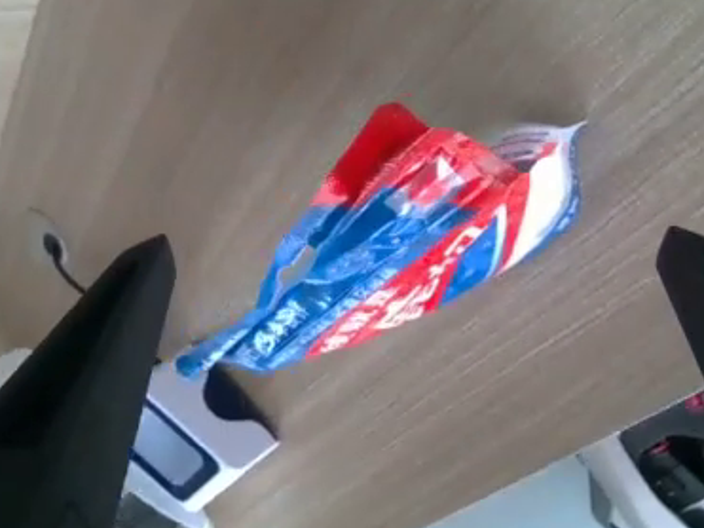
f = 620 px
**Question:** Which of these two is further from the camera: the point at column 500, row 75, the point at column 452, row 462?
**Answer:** the point at column 452, row 462

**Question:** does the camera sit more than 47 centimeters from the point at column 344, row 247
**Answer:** no

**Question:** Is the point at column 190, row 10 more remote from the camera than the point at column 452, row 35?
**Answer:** yes

